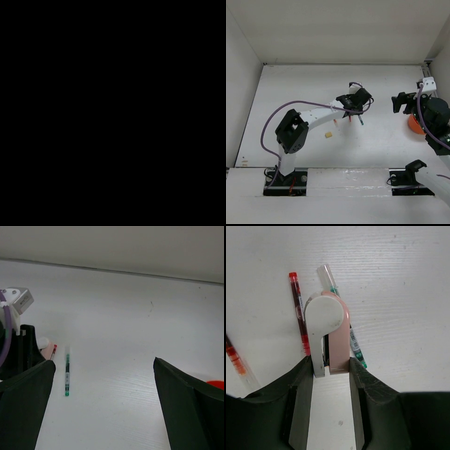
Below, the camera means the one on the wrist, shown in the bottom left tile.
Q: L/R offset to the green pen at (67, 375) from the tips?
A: Left by 103 mm.
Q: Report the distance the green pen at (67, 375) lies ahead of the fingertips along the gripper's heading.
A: 154 mm.
